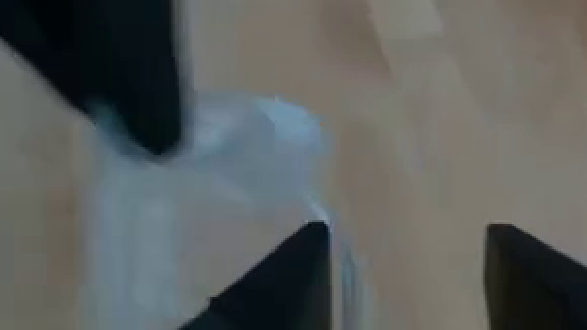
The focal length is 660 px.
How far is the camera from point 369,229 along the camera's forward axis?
0.33m

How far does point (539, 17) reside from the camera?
1.342 feet

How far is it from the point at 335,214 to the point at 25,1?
0.694ft

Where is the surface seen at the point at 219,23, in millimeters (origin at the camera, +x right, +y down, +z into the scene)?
(-42, -81, 379)

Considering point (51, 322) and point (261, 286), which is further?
point (51, 322)

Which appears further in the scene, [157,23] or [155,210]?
[155,210]

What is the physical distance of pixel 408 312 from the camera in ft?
1.02

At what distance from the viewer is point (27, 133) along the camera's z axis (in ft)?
1.10

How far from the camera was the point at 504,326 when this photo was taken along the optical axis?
3.66 inches

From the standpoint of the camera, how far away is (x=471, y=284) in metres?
0.32

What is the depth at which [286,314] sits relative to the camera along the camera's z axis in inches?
2.84

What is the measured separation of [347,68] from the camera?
1.228 ft

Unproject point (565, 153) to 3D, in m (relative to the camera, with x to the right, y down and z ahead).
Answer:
(0.154, -0.006, 0.363)

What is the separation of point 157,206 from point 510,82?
21.3 cm

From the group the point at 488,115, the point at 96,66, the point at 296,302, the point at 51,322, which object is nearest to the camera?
the point at 296,302

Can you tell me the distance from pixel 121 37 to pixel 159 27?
0.041 ft

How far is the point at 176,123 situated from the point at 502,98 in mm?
267

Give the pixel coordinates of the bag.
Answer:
(206, 172)
